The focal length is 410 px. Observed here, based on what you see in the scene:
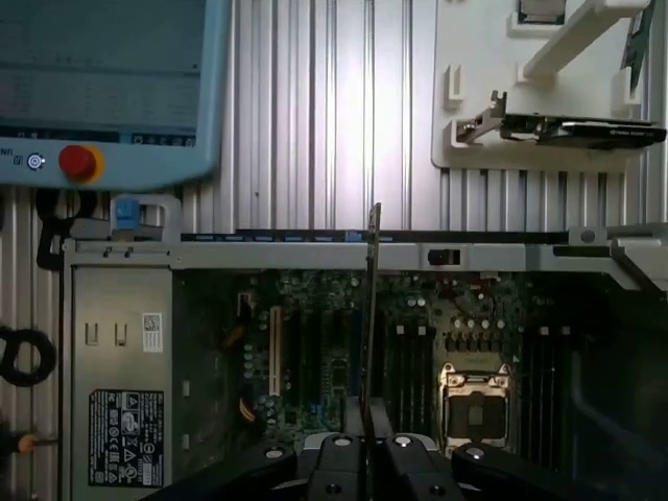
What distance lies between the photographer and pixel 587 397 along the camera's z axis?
15.11 inches

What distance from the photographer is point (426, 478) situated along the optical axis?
0.089 meters

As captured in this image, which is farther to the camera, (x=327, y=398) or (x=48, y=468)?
(x=48, y=468)

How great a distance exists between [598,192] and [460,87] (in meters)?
0.181

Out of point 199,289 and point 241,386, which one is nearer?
point 199,289

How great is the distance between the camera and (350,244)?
25.9cm

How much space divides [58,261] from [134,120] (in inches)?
6.96

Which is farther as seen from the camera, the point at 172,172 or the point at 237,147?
the point at 237,147

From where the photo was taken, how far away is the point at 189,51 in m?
0.403

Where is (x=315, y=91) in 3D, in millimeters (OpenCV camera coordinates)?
(-18, -171, 428)

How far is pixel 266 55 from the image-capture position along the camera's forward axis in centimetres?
43.0

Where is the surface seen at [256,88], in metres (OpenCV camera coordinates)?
(-0.081, -0.177, 0.433)

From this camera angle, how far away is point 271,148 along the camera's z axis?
0.433 meters

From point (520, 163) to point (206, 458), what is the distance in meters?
0.404

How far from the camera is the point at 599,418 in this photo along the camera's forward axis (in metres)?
0.360

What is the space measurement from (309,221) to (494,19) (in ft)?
0.912

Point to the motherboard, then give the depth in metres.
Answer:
(343, 356), 0.412 metres

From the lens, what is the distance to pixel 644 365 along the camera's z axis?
12.08 inches
